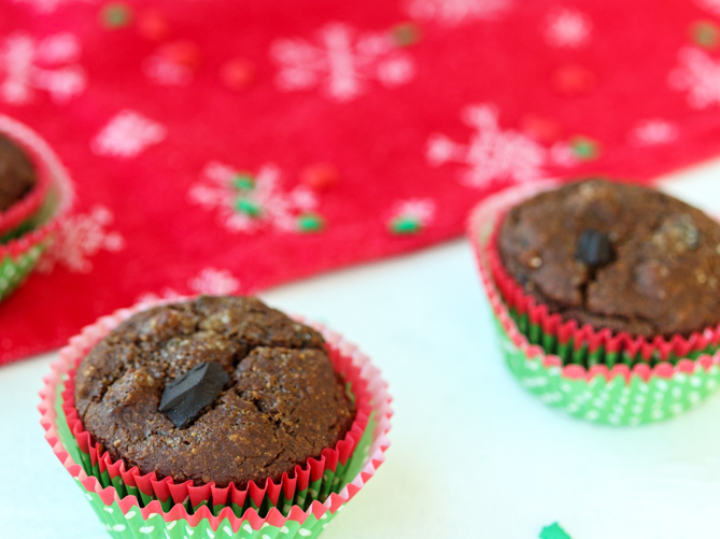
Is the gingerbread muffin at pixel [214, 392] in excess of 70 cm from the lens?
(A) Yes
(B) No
B
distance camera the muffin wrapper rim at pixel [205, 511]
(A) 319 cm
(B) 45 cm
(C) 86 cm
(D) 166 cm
B
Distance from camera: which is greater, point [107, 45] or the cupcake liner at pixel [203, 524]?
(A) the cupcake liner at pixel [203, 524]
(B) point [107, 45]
B
